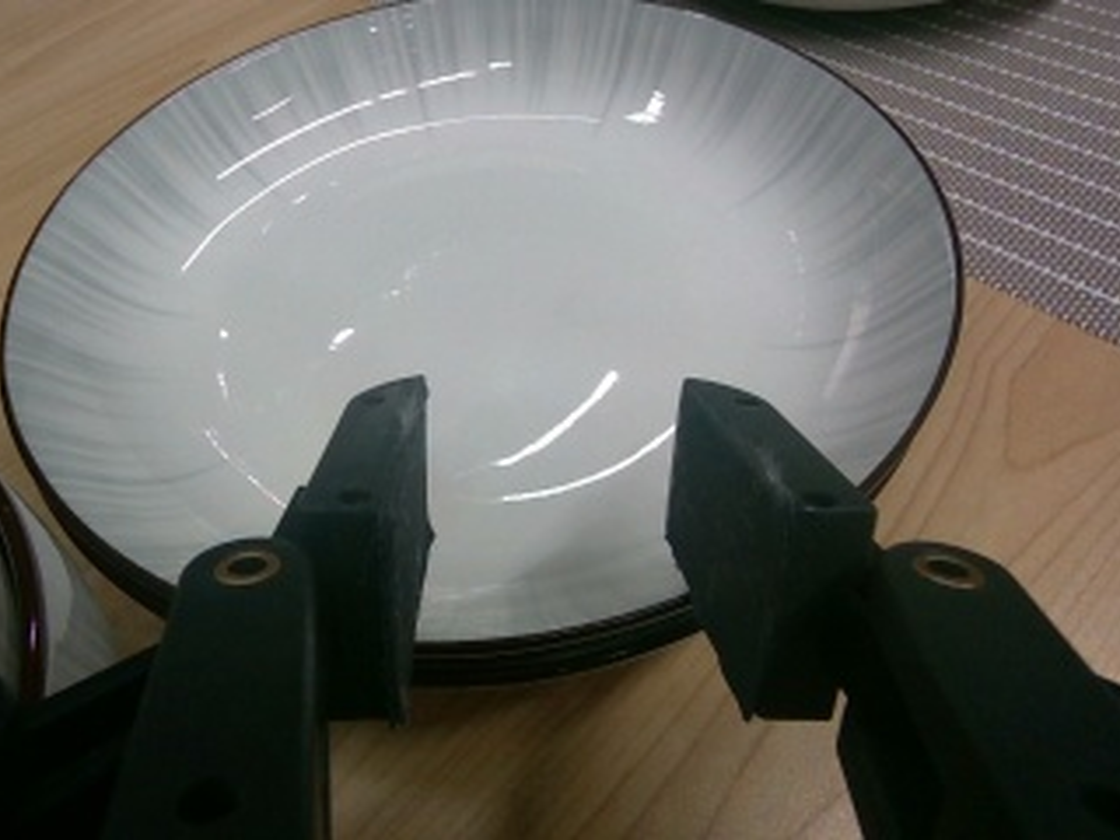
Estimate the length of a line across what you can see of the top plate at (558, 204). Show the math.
Real size ≈ 16.4 cm
Edges: (5, 341), (950, 341)
Apparent size = 950 - 5 = 945 px
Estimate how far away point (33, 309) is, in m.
0.148
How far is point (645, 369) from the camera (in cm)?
16.1
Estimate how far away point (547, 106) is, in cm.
20.4
